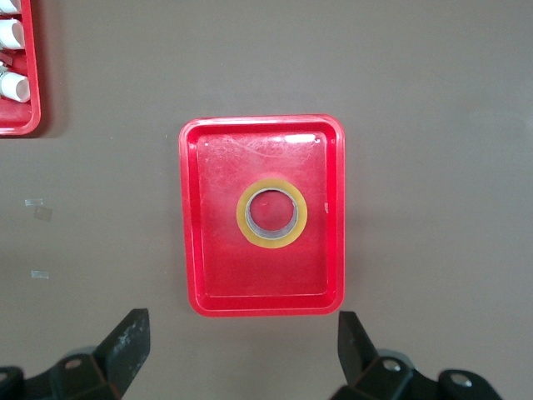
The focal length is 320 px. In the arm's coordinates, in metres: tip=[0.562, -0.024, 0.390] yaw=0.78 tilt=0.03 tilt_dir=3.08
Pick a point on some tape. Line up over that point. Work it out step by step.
Tape: at (263, 237)
Where the gripper would land: (265, 214)
Gap right in the picture ≈ -0.002 m
Gap up in the picture ≈ -0.030 m
Picture right, in the arm's axes = (cos(yaw), sin(yaw)) = (cos(0.78), sin(0.78)) = (0.711, 0.703)
Picture up, in the arm's axes = (-sin(yaw), cos(yaw)) = (-0.703, 0.711)
Move = gap right * picture right + gap up * picture up = -0.002 * (0.711, 0.703) + (-0.030) * (-0.703, 0.711) = (0.020, -0.023) m
New position = tip + move = (0.562, -0.024) + (0.020, -0.023) = (0.582, -0.047) m
Distance to move = sqrt(0.020^2 + (-0.023)^2) = 0.030 m
Lined up already (within 0.02 m)? 0.030 >= 0.02, so no
